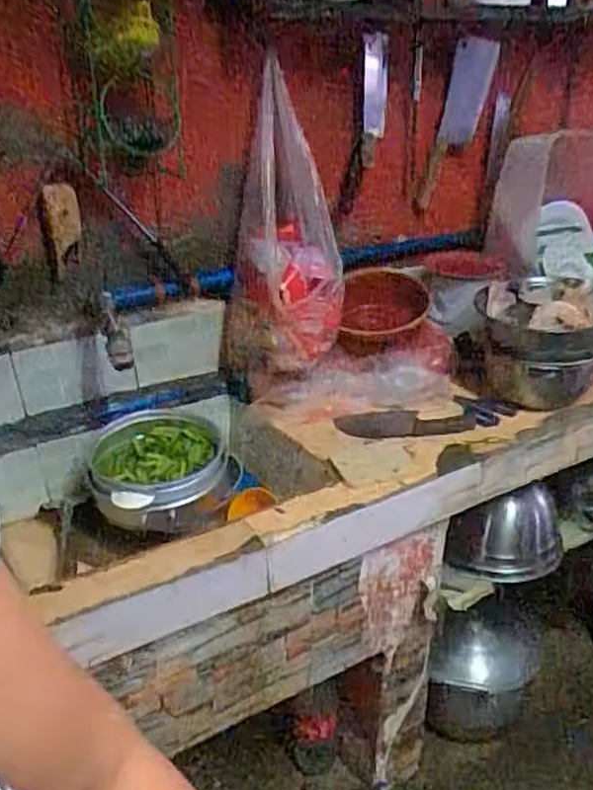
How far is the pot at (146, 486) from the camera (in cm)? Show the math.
Edges: (89, 479), (231, 479)
Actual span: about 24.4 cm
Span in the image = 231 - 89 = 142 px
Focal length: about 710 px
Distance from the camera = focal length * actual span / span in the image = 710 * 24.4 / 142 = 122.0 cm
